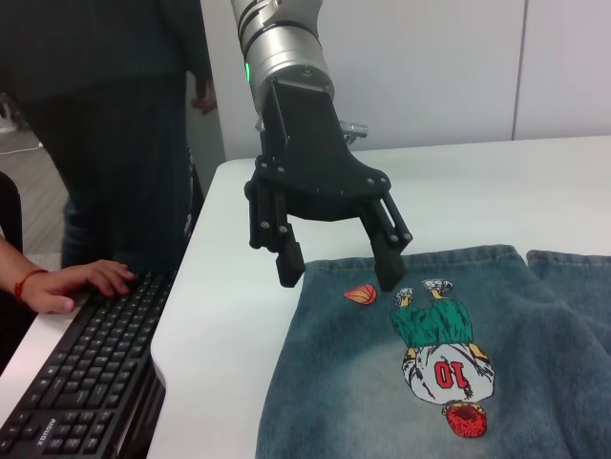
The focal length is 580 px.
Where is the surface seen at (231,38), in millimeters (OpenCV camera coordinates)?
(-95, -228, 692)

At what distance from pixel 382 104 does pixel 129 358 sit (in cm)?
42.8

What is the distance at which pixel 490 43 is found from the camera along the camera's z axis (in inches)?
27.38

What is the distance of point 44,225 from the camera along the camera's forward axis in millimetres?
1975

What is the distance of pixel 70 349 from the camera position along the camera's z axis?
54.2cm

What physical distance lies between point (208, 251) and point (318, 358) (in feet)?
0.666

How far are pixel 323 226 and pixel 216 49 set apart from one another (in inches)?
10.95

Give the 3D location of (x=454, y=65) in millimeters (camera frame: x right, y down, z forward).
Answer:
(174, -201, 708)

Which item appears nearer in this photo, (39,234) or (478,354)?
(478,354)

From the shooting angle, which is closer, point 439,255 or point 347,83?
point 439,255

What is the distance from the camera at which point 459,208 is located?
0.588m

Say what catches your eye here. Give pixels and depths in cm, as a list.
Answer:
- black keyboard [87, 373]: 51.3 cm

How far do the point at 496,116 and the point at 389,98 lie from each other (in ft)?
0.456

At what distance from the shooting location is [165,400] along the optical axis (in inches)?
15.16

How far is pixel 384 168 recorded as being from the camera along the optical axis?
69.6 centimetres

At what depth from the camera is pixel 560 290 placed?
1.464ft

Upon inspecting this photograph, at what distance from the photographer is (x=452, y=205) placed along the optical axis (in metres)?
0.598
